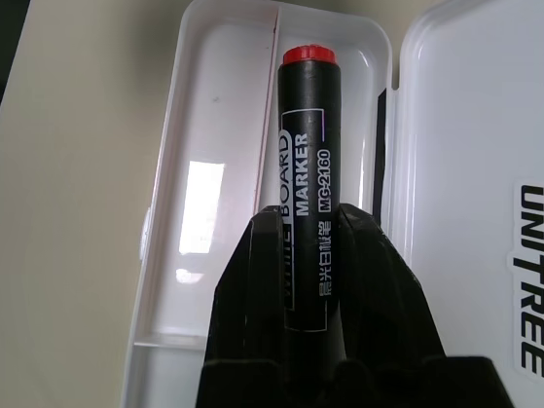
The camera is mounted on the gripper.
<question>I need to know which of the marker located at (309,172) and pixel (235,204) is farther from the camera.</question>
<answer>pixel (235,204)</answer>
<question>How far is pixel (316,190) from me, looking through this camera? (Unit: millimetres) Just the number.</question>
<answer>102</answer>
<question>Does pixel (433,2) or pixel (61,267) sit farther from the camera?</question>
<answer>pixel (433,2)</answer>
<question>Compare the depth of pixel (347,370) and pixel (534,55); which is closer to the camera?</question>
<answer>pixel (347,370)</answer>
<question>Give me the range from the camera to pixel (411,352). (Unit: millimetres) Just the number.</question>
<answer>67</answer>
<question>Please compute the straight-line distance between pixel (347,370) and the marker located at (309,172). (Unit: millimetres) Just the number.</question>
<answer>53</answer>
